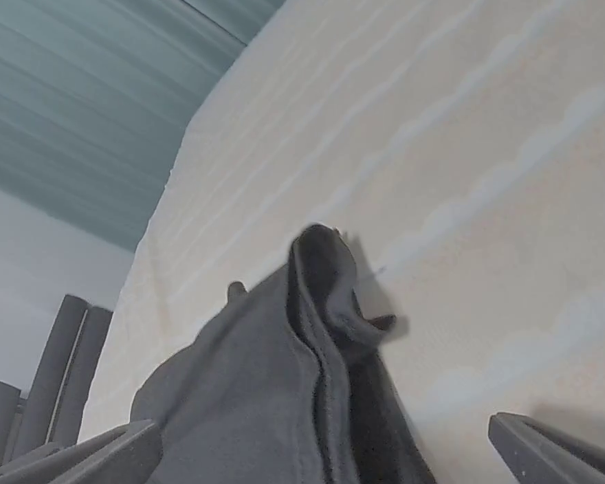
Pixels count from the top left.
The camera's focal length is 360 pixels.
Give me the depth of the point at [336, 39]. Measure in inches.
16.9 in
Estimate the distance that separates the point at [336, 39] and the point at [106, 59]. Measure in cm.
148.7 cm
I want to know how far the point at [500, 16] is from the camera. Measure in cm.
19.7 cm
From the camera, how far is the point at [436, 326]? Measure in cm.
14.7 cm
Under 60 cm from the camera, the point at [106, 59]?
no
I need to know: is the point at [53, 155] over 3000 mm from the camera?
no
